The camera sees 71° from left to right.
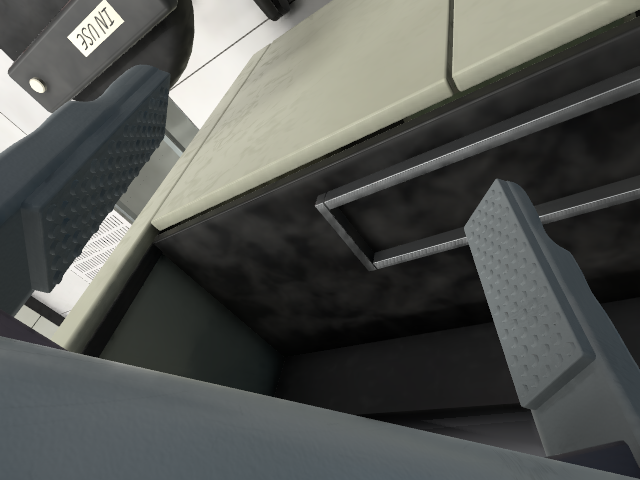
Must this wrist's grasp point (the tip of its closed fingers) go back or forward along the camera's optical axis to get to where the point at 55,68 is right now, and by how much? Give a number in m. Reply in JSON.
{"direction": "forward", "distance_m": 0.477}

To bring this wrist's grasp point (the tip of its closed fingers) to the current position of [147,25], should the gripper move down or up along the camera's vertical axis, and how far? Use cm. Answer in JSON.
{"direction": "up", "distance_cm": 23.6}

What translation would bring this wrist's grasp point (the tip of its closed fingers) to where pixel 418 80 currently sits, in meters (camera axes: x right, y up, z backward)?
(0.087, 0.121, -0.269)

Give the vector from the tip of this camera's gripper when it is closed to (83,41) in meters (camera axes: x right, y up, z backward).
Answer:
(-0.311, 0.231, -0.437)

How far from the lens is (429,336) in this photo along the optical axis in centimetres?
61.6

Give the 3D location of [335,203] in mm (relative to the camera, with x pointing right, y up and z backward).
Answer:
(16, 38, -462)

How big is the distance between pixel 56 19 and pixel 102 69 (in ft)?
0.242

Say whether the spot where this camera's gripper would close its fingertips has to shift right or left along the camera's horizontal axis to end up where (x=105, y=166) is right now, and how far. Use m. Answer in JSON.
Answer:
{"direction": "left", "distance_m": 0.050}

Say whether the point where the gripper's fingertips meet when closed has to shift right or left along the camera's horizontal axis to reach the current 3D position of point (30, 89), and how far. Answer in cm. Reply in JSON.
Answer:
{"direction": "left", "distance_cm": 42.9}

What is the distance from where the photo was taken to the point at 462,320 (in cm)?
58.8

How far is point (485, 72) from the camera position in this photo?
0.373 metres

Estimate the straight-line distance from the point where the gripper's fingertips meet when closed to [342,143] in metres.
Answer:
0.318

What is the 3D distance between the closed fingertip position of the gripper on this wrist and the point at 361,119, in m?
0.302

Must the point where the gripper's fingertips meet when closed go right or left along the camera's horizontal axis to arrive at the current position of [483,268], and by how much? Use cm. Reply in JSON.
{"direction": "right", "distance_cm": 4.6}

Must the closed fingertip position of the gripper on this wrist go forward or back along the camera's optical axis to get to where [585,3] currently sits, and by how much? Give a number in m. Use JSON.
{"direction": "forward", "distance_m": 0.188}

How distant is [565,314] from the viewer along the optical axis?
0.099m

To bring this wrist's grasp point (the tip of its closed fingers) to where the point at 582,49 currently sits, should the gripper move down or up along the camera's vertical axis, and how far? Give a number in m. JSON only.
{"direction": "up", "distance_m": 0.114}

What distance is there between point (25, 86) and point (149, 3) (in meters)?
0.270

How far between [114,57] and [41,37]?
10.1 cm

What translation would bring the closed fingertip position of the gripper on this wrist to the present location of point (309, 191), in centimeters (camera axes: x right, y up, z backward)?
(-1.5, 2.6, -33.9)
